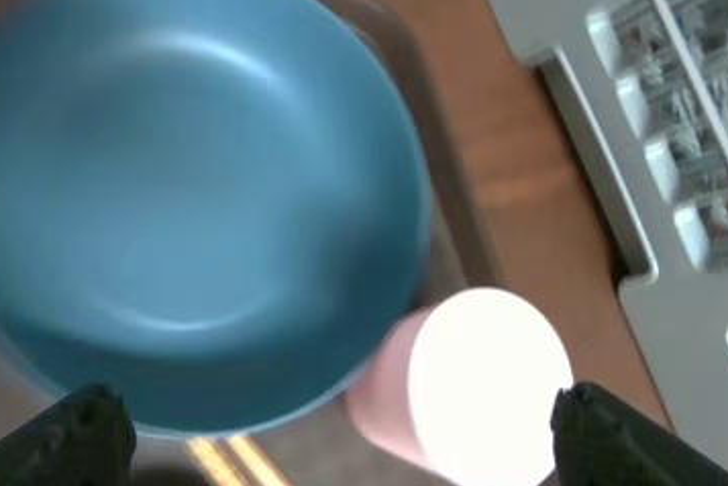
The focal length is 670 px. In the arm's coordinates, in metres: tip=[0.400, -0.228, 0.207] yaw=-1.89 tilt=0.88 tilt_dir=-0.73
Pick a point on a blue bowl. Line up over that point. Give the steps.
Blue bowl: pixel (176, 203)
Where the gripper would land: (130, 412)
Error right in the image ≈ 0.017 m
Error up in the image ≈ 0.093 m
Image right, in the arm's axes = (cos(yaw), sin(yaw)) = (cos(-1.89), sin(-1.89)) = (-0.314, -0.949)
Image up, in the arm's axes = (-sin(yaw), cos(yaw)) = (0.949, -0.314)
Move = error right · image right + error up · image up = 0.017 · (-0.314, -0.949) + 0.093 · (0.949, -0.314) = (0.083, -0.045) m
Goal = tip + move = (0.400, -0.228) + (0.083, -0.045) = (0.483, -0.273) m
Length of the move = √(0.083² + (-0.045)²) = 0.094 m
Lined up to begin with (within 0.02 m)? 0.094 ≥ 0.02, so no
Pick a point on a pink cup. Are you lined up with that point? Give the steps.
Pink cup: pixel (451, 395)
Where the gripper would land: (130, 412)
Error right in the image ≈ 0.106 m
Error up in the image ≈ 0.008 m
Image right, in the arm's axes = (cos(yaw), sin(yaw)) = (cos(-1.89), sin(-1.89)) = (-0.314, -0.949)
Image up, in the arm's axes = (-sin(yaw), cos(yaw)) = (0.949, -0.314)
Move = error right · image right + error up · image up = 0.106 · (-0.314, -0.949) + 0.008 · (0.949, -0.314) = (-0.026, -0.103) m
Goal = tip + move = (0.400, -0.228) + (-0.026, -0.103) = (0.374, -0.331) m
Length of the move = √((-0.026)² + (-0.103)²) = 0.106 m
Lined up (within 0.02 m)? 0.106 ≥ 0.02, so no
